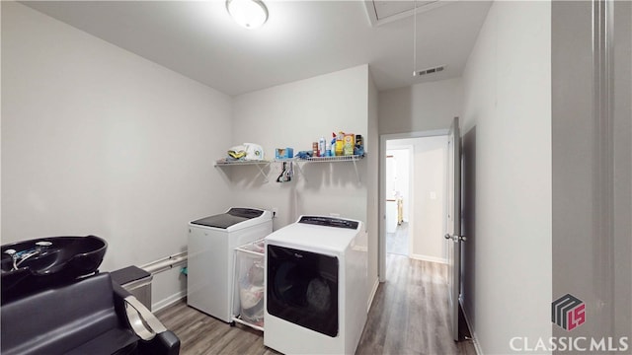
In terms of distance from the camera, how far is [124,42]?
1870 millimetres

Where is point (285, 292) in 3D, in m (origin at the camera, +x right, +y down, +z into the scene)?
(-0.24, 0.92, 1.67)

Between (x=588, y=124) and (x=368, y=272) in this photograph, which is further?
(x=368, y=272)

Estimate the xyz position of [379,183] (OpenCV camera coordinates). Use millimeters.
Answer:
(862, 87, 2816)

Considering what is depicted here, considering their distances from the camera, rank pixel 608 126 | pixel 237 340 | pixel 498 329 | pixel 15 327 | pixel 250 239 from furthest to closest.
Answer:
pixel 250 239 → pixel 237 340 → pixel 498 329 → pixel 15 327 → pixel 608 126

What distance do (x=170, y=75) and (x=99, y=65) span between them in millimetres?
601

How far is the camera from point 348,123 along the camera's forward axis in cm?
227

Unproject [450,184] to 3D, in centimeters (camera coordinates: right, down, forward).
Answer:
(134, 7, 206)

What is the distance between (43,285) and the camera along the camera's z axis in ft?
3.22

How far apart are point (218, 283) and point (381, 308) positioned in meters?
1.75

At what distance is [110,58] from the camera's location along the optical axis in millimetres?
1869

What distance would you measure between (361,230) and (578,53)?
1.71 meters

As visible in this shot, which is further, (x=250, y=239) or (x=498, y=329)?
(x=250, y=239)

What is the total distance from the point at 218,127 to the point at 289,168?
1202 mm

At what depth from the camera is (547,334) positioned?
84 cm

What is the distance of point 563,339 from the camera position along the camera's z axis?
45cm

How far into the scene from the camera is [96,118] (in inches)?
70.4

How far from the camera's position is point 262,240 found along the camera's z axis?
235cm

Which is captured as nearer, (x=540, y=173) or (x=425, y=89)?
(x=540, y=173)

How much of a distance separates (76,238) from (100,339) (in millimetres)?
667

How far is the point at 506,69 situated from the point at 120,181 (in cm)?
309

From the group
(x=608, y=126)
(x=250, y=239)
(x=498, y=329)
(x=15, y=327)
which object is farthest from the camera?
(x=250, y=239)

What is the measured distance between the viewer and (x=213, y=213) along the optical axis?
280 centimetres
